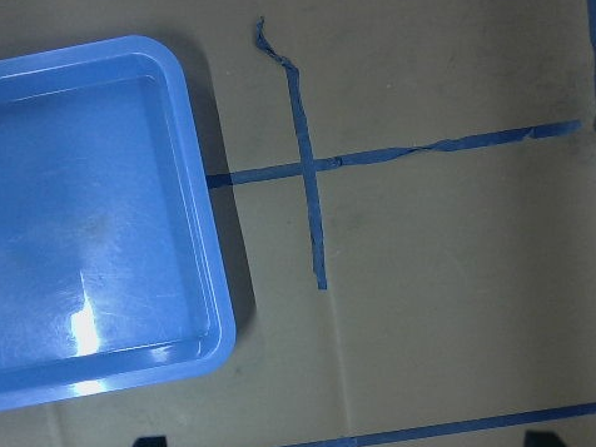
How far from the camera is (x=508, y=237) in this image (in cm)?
47.1

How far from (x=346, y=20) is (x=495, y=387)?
0.326 metres

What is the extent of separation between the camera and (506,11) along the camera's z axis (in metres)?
0.448

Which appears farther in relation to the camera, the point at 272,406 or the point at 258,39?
the point at 272,406

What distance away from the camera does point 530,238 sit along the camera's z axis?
471mm

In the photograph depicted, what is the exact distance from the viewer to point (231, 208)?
47.1 centimetres

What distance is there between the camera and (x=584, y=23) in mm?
449

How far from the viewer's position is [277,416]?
49.4 centimetres

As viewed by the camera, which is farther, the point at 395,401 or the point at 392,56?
the point at 395,401

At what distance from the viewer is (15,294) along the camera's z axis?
1.582ft

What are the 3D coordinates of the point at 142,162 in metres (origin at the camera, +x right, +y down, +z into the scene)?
(-0.125, -0.049, 0.467)

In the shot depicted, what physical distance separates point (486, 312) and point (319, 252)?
148 mm

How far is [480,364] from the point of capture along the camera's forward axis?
486mm

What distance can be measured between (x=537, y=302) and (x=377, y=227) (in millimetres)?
148

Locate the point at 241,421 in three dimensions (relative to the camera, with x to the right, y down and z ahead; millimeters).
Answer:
(-49, 170, 495)

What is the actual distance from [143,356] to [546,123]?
1.235 feet

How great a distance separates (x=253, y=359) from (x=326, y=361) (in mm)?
61

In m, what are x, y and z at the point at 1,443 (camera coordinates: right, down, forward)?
(-0.258, 0.192, 0.502)

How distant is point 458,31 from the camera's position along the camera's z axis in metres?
0.451

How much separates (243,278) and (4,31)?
270 mm

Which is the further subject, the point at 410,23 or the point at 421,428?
the point at 421,428
